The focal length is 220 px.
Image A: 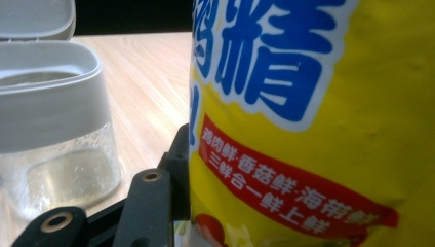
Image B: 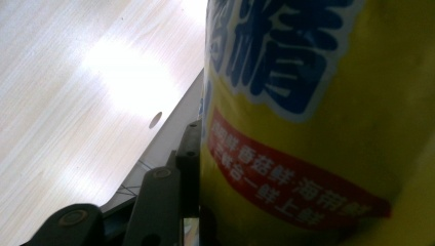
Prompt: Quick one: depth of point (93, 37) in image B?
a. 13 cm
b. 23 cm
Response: b

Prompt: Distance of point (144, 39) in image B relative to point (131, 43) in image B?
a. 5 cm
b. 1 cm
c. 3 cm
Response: c

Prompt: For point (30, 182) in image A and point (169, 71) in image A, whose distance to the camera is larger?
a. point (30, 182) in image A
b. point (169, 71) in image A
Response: b

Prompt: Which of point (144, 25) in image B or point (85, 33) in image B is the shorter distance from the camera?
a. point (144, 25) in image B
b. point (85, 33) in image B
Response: b

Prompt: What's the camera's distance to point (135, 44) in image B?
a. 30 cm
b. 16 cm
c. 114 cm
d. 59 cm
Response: a

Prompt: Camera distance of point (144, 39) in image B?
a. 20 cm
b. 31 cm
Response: b

